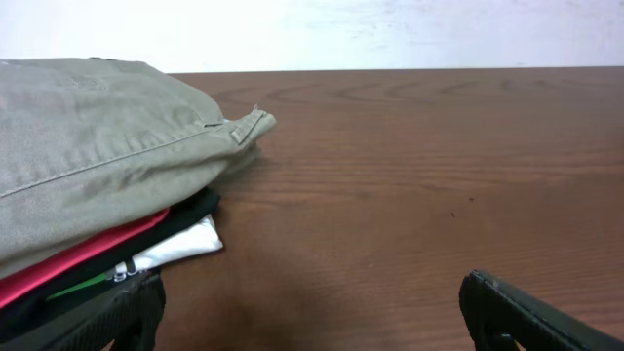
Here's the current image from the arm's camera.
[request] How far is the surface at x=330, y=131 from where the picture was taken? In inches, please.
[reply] 17.5 in
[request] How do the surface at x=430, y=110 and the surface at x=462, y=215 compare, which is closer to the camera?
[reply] The surface at x=462, y=215
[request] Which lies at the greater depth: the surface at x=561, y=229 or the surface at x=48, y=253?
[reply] The surface at x=561, y=229
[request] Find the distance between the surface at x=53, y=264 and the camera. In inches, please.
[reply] 7.2 in
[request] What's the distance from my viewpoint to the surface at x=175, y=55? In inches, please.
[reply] 21.7 in
